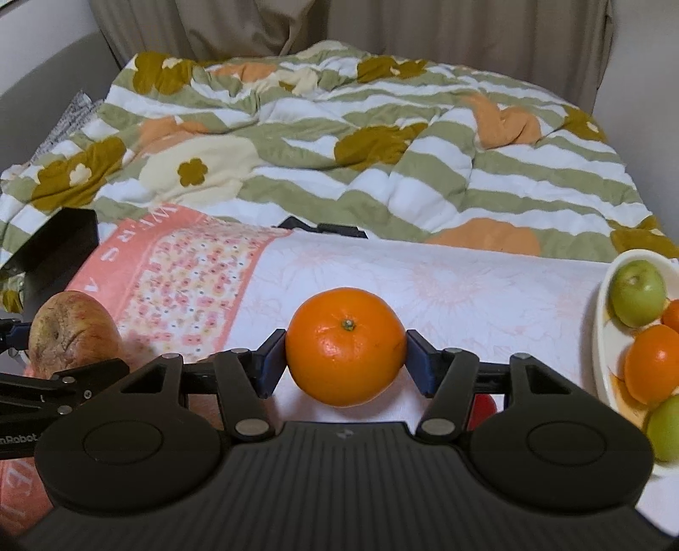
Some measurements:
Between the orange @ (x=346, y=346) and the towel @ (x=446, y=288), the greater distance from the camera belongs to the towel.
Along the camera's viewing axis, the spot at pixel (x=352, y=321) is 12.0 centimeters out.
